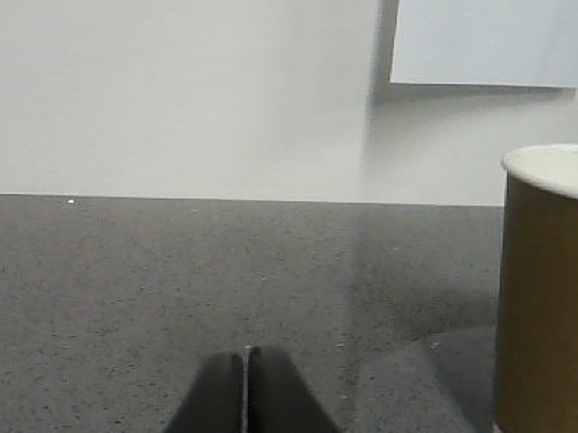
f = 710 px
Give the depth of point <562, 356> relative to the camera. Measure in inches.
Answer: Approx. 10.8 inches.
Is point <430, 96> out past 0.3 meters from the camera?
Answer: Yes.
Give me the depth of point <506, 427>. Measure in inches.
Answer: Approx. 12.2 inches.
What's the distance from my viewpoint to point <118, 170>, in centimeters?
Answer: Approx. 65.2 centimeters.
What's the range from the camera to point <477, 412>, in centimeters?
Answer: Approx. 35.3 centimeters.
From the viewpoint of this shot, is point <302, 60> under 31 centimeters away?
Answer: No.
